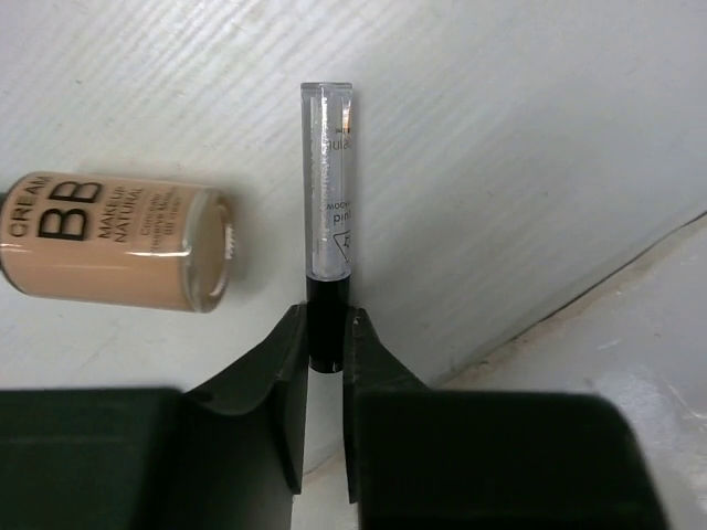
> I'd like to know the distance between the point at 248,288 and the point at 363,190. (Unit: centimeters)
5.1 centimeters
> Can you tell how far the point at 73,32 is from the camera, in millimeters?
121 millimeters
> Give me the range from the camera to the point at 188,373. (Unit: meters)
0.160 meters
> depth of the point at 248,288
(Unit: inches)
5.8 inches
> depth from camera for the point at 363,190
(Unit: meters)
0.135 meters
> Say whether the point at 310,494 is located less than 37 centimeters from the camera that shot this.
yes
